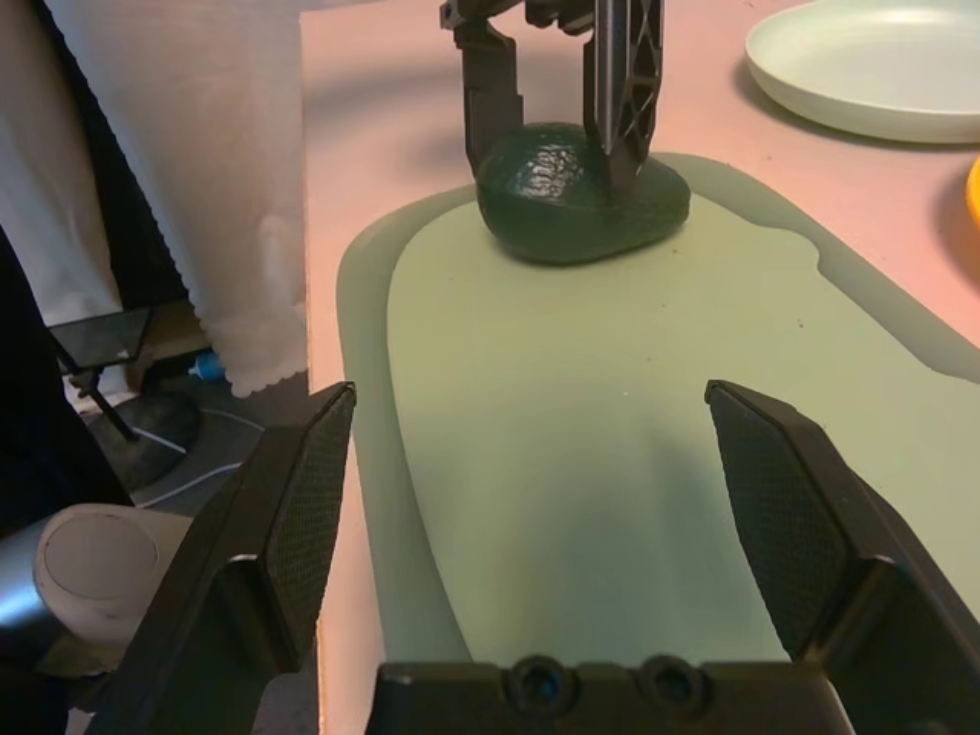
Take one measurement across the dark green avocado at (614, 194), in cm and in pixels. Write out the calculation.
Physical span ≈ 9.1 cm
Endpoints: (478, 194), (689, 194)
Span in pixels = 689 − 478 = 211 px
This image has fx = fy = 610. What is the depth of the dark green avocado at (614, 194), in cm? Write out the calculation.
Distance = focal length × physical span ÷ span in pixels = 610 × 9.1 ÷ 211 = 26.3 cm
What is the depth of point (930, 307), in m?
0.230
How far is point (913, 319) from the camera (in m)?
0.226
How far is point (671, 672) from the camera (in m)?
0.062
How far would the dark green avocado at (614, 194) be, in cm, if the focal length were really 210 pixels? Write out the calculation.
Distance = focal length × physical span ÷ span in pixels = 210 × 9.1 ÷ 211 = 9.1 cm
